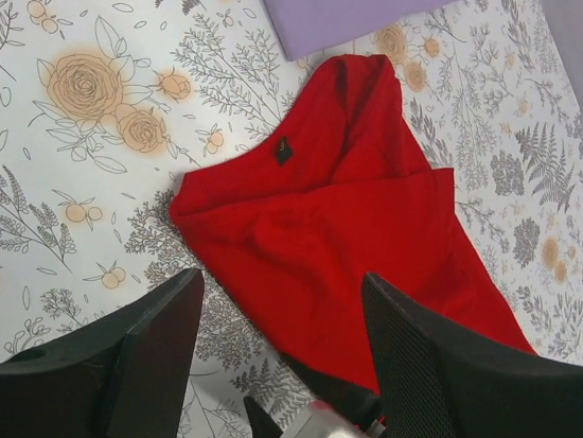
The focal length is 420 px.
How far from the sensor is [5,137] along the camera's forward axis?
23.2 centimetres

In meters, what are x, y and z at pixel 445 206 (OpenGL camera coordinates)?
(0.151, 0.012, -0.409)

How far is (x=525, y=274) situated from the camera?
0.515 metres

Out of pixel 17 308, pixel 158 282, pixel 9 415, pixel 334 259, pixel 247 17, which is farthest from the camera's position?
pixel 334 259

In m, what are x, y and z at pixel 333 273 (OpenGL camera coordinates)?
(0.034, -0.045, -0.344)

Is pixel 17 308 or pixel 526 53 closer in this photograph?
pixel 17 308

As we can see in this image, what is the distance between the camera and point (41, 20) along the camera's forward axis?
0.240 m

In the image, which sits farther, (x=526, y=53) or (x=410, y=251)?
(x=526, y=53)

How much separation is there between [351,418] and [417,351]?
0.455 ft

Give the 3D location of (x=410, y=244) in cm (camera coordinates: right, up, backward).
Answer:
(11.1, -2.4, -38.8)

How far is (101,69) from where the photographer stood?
0.843 feet

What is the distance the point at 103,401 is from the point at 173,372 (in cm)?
4.5

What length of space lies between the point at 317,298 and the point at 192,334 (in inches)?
8.34

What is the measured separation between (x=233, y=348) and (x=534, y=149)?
1.442 ft

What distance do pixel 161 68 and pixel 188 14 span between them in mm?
44

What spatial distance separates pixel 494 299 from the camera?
0.461m

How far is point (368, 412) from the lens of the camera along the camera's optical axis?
0.681ft

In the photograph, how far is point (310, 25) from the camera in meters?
0.322

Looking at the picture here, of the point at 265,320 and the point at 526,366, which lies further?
the point at 265,320

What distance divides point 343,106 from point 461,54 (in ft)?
0.592

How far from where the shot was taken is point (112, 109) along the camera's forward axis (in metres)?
0.261

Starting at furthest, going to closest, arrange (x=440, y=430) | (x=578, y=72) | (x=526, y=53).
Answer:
(x=578, y=72) > (x=526, y=53) > (x=440, y=430)

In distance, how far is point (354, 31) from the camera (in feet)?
1.118
